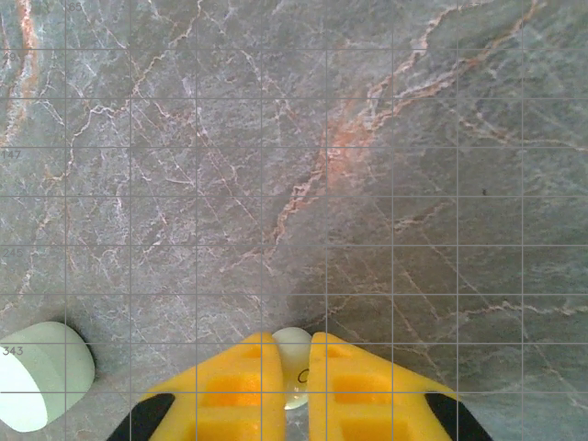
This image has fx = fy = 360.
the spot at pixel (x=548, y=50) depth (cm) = 5.9
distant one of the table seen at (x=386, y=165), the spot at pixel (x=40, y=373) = spot at pixel (x=40, y=373)
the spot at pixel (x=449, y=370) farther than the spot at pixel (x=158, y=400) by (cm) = 2.3
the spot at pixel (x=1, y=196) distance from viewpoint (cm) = 15.3
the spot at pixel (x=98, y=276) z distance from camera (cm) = 13.7
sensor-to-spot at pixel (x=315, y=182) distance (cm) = 8.5
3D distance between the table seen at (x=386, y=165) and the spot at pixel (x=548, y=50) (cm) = 3.3
